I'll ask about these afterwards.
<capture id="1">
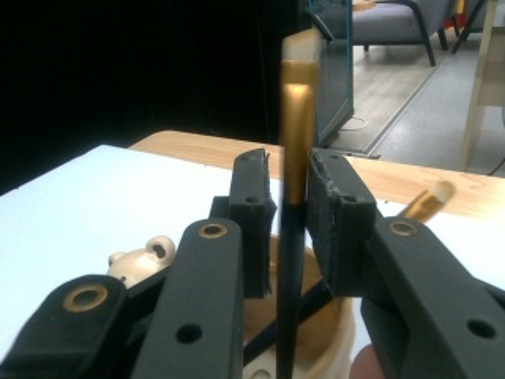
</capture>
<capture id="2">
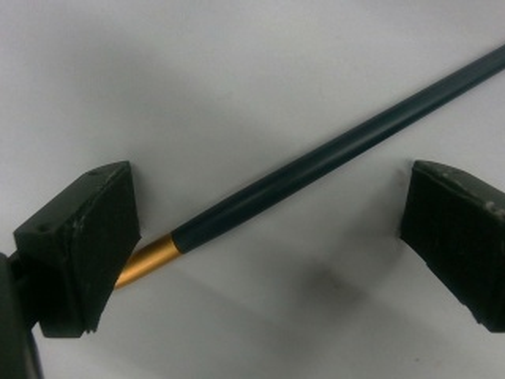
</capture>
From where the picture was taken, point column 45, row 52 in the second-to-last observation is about 1.1 metres away.
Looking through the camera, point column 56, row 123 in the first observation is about 1.1 metres away.
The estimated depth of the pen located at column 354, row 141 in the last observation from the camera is 0.1 metres.
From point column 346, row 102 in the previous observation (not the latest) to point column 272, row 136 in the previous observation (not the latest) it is 0.8 metres.
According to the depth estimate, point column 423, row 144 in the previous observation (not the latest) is 1.8 metres from the camera.
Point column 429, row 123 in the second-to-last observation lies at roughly 2.0 metres from the camera.
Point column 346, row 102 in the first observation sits 2.0 metres from the camera.
